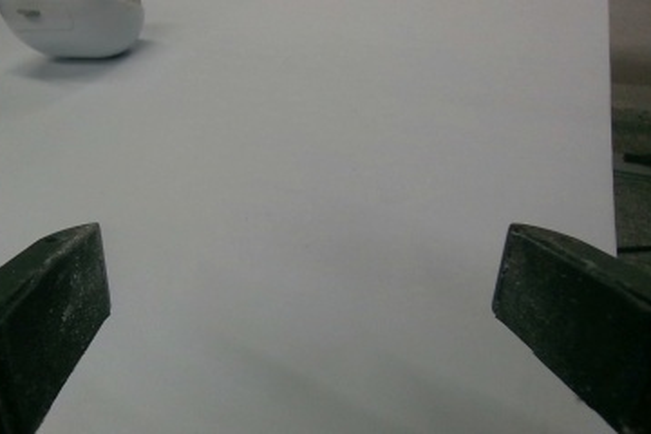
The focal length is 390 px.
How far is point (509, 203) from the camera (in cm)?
15.6
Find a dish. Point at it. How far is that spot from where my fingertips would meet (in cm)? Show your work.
Where the fingertips would meet: pixel (299, 239), depth ~ 11.2 cm
Dish: pixel (71, 28), depth ~ 34.0 cm
Ahead = object depth - fingertip depth = 34.0 - 11.2 = 22.8 cm
Right of the fingertips ~ -18.1 cm
Down from the fingertips ~ -17.1 cm
Total distance = sqrt(ahead**2 + right**2 + down**2) = sqrt(22.8**2 + (-18.1)**2 + (-17.1)**2) = 33.8 cm
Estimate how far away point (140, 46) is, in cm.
40.6
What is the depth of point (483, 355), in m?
0.115
